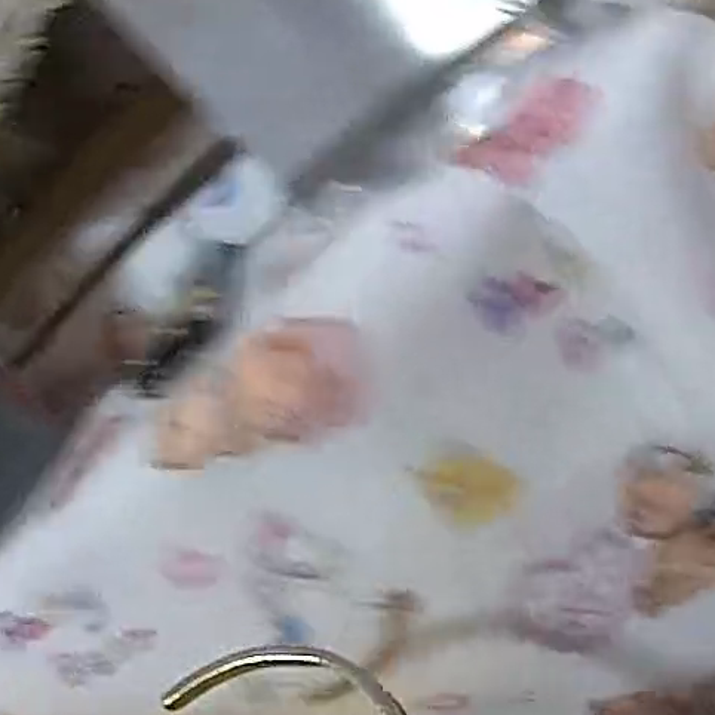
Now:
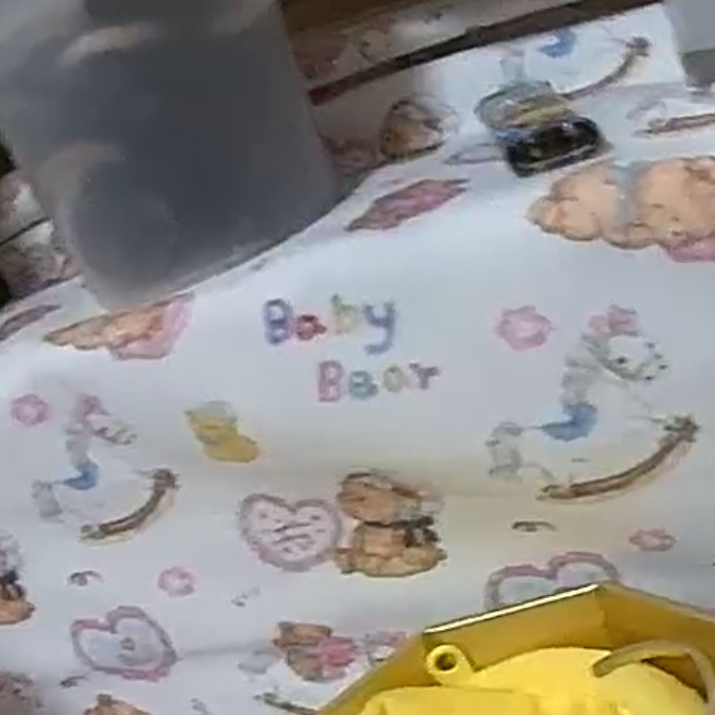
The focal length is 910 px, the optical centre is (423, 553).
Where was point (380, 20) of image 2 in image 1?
[64, 241]
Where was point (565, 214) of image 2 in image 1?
[176, 445]
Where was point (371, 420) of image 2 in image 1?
[127, 689]
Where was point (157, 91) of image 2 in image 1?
out of view
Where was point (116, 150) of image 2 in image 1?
out of view
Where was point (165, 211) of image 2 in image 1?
out of view
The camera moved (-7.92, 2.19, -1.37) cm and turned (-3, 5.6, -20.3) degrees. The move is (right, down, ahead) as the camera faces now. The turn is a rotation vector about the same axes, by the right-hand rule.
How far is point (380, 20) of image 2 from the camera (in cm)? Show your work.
Same point in image 1: (64, 241)
Lens distortion: too large to triangulate
Estimated depth ≈ 25.5 cm
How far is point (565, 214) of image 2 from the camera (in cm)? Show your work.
Same point in image 1: (176, 445)
Lens distortion: too large to triangulate
Estimated depth ≈ 17.4 cm
